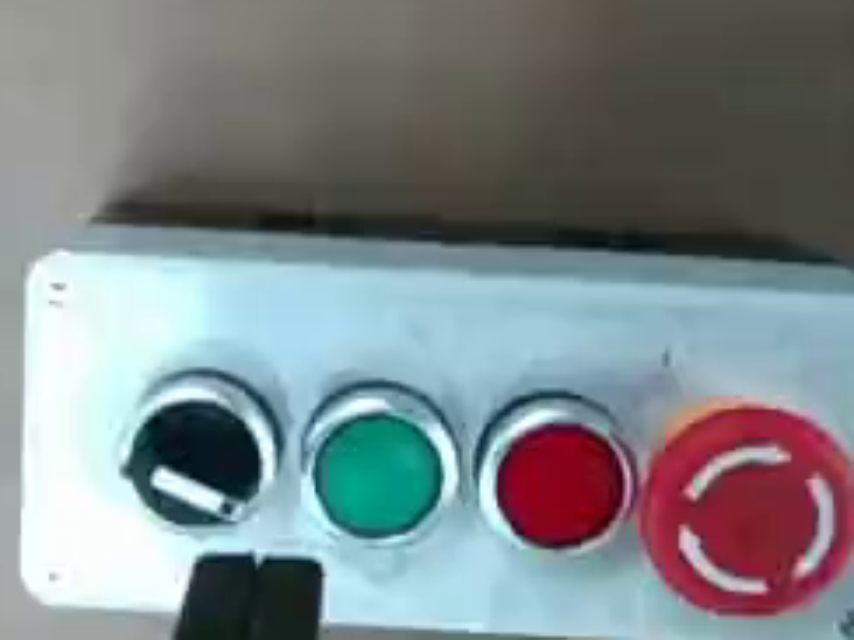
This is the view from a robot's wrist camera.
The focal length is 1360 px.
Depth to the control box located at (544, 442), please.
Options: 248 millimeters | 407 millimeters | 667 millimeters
248 millimeters
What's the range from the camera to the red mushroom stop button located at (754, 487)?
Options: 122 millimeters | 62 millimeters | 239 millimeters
239 millimeters
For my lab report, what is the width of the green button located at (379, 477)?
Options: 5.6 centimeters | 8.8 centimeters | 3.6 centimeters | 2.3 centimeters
2.3 centimeters
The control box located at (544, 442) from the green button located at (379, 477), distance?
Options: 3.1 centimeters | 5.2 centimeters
3.1 centimeters
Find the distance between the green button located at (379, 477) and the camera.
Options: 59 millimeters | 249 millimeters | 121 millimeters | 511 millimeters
249 millimeters
